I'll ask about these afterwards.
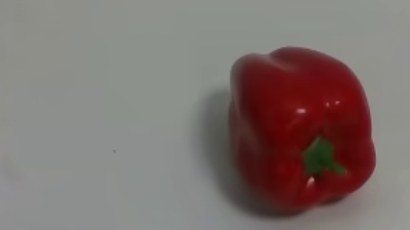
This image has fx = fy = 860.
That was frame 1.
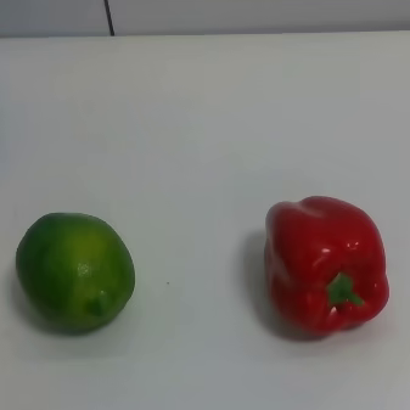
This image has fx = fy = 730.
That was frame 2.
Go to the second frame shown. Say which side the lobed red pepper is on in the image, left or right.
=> right
